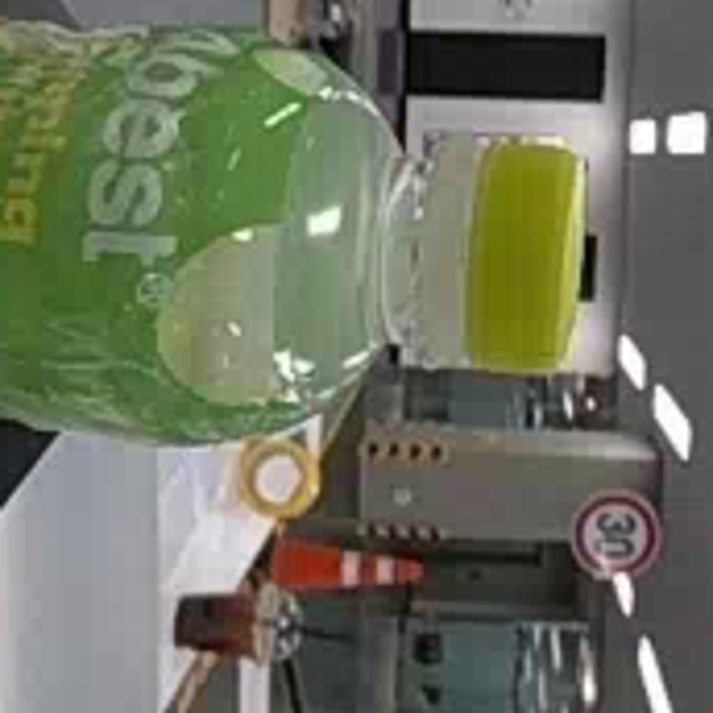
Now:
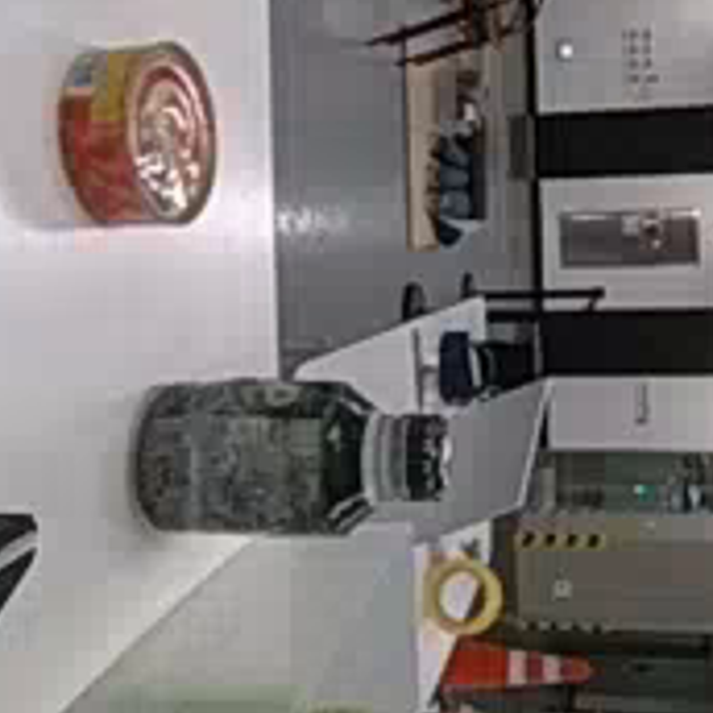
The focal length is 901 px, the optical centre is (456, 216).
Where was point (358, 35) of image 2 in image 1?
out of view
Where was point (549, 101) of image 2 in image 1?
[421, 17]
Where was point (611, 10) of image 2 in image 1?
out of view
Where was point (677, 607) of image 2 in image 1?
[512, 516]
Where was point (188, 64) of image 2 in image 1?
out of view
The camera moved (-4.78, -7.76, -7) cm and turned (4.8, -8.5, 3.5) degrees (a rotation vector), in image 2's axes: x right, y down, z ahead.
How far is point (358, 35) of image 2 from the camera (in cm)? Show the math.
Same point in image 1: out of view, so can't triangulate
Depth by eye ≈ 371.6 cm
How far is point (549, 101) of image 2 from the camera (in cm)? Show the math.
Same point in image 1: (421, 17)
Lens distortion: small
With the camera's turn undone = (421, 17) rotated by (-4.8, 8.5, -3.5) degrees = (545, 93)
Disparity in y = 93 − 101 = -8 px, too small to triangulate
Depth by eye ≈ 858.5 cm
